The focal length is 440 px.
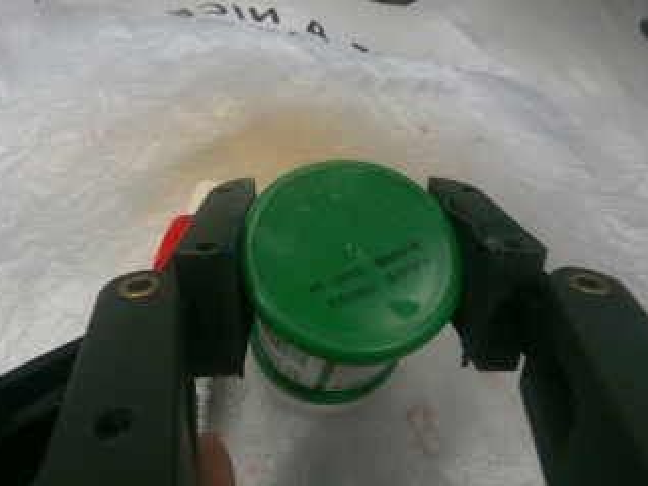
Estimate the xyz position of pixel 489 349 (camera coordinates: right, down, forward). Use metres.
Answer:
(0.030, 0.019, 0.081)

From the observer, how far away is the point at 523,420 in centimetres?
12.3

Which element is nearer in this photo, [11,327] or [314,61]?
[11,327]

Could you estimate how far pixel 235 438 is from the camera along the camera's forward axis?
0.11 m

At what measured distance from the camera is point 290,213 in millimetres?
78

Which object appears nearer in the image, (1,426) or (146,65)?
(1,426)

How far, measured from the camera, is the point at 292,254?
0.08 m

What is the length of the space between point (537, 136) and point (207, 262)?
18.9cm

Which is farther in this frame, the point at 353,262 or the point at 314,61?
the point at 314,61

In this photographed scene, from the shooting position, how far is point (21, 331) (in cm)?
11.9

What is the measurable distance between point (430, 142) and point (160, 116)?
11.7 cm

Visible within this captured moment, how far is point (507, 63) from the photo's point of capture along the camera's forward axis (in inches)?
9.67

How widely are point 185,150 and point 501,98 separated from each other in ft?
0.52

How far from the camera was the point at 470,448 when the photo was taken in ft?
0.38

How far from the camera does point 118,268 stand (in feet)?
0.45

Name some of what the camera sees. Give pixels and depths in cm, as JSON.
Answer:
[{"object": "green-capped jar", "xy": [351, 266], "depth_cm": 7.7}]

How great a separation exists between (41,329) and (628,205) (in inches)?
8.69

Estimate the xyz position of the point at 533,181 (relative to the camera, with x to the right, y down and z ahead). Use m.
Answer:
(0.090, -0.026, 0.188)
